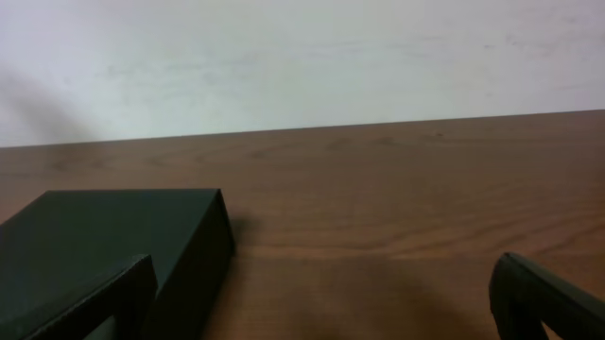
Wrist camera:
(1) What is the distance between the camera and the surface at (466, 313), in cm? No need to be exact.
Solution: About 25 centimetres
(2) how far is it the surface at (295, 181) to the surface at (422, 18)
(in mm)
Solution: About 350 millimetres
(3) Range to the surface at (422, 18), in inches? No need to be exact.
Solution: About 20 inches
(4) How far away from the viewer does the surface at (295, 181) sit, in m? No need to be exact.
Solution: About 0.45 metres
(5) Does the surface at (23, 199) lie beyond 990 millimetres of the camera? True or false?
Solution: False
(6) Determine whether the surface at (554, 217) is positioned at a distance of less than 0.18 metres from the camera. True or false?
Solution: False
